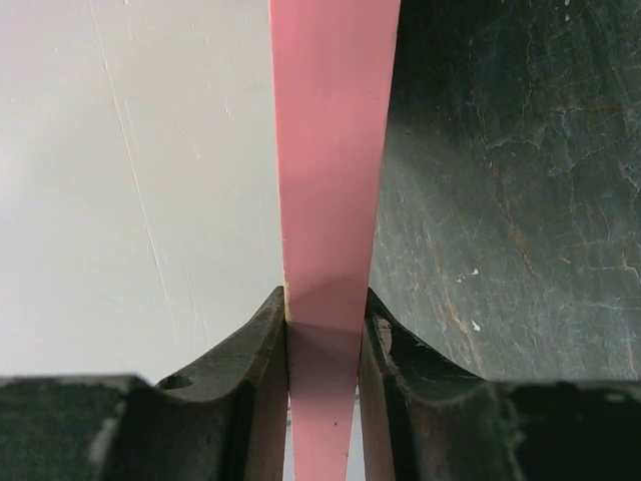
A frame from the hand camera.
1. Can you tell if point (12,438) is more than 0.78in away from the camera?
Yes.
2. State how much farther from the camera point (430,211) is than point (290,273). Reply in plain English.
The gap is 10in.
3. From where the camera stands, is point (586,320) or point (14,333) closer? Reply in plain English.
Point (586,320) is the nearer one.
